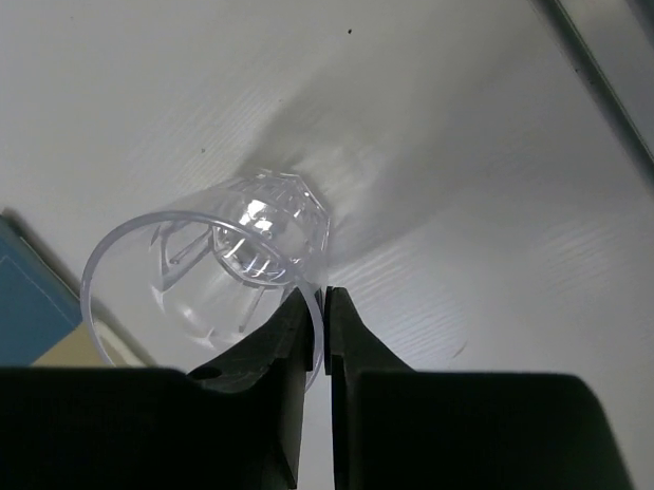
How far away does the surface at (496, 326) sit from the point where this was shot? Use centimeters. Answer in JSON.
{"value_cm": 21.4}
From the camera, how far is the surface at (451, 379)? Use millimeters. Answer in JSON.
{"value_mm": 33}
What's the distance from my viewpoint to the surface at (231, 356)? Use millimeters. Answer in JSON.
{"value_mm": 86}
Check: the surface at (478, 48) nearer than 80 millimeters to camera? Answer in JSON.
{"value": false}
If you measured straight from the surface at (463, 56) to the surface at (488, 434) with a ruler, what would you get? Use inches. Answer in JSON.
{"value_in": 6.8}
